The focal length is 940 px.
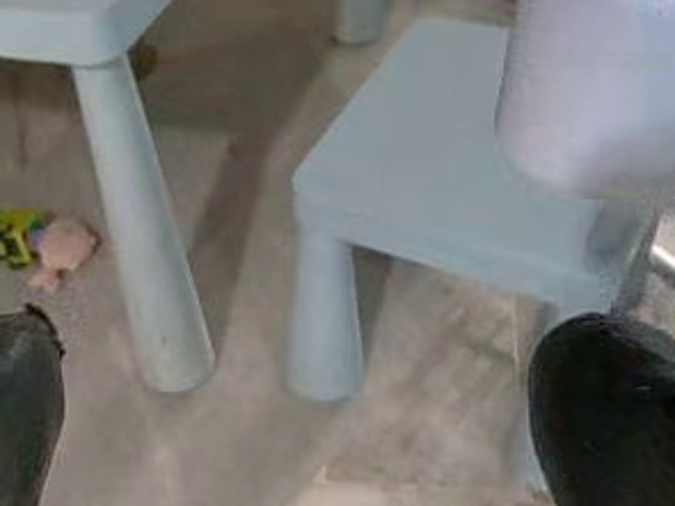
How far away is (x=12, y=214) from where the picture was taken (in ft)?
3.710

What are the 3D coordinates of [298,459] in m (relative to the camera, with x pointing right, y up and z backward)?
(-0.039, -0.204, -0.914)

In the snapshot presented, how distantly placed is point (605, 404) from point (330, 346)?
0.817m

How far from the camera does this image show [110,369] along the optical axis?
3.272 ft

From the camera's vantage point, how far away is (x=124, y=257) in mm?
854

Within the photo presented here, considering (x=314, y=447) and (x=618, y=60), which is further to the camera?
(x=314, y=447)

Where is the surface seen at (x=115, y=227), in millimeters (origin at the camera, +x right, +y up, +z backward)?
(-203, 23, -837)

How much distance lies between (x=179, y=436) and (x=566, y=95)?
2.722ft

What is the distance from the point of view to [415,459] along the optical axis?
35.88 inches

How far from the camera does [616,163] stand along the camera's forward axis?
161mm

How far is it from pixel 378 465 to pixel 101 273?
16.35 inches

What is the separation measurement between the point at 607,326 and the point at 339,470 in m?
0.835

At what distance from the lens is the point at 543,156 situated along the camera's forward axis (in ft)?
0.554

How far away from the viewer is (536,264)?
71.5 cm

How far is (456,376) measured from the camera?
0.975 metres

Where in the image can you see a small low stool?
[463,198]

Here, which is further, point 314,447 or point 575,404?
point 314,447

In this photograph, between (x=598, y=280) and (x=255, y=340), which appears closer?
(x=598, y=280)
